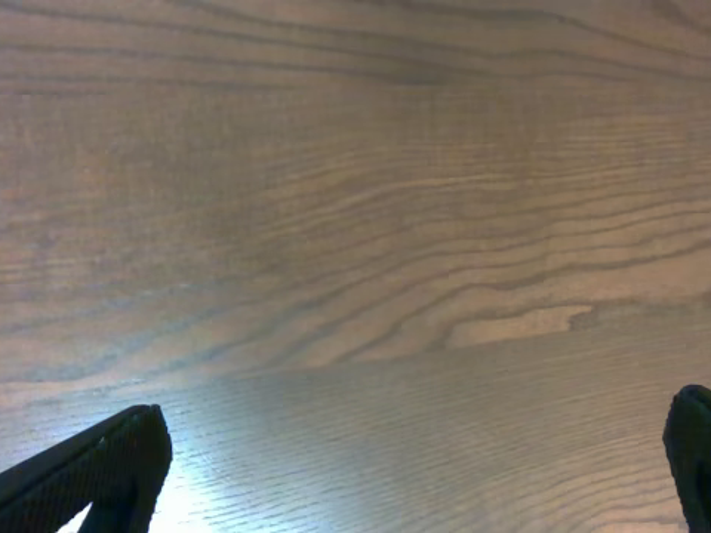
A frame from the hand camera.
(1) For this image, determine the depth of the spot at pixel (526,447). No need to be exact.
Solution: 356 millimeters.
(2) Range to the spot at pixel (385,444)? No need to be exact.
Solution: 343 millimeters.
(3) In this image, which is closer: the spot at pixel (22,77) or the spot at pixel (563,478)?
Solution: The spot at pixel (22,77).
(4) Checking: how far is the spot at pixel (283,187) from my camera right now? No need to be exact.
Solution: 332 millimeters.
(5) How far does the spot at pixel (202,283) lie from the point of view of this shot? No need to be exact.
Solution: 326 millimeters.
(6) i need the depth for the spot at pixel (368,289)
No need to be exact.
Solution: 340 millimeters.
